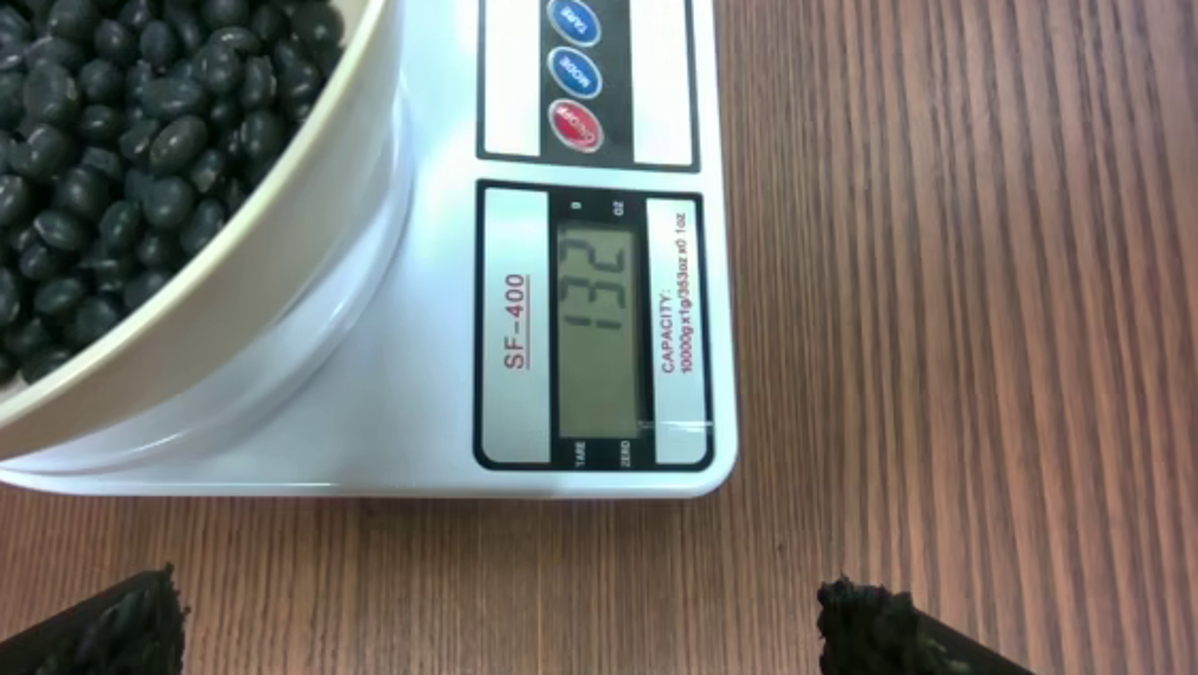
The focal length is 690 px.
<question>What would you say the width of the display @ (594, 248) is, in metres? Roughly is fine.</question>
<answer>0.02</answer>
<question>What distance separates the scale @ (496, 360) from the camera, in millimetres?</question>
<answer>156</answer>
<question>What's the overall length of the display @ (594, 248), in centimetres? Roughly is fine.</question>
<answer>5</answer>
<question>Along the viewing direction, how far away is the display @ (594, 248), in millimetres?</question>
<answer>164</answer>
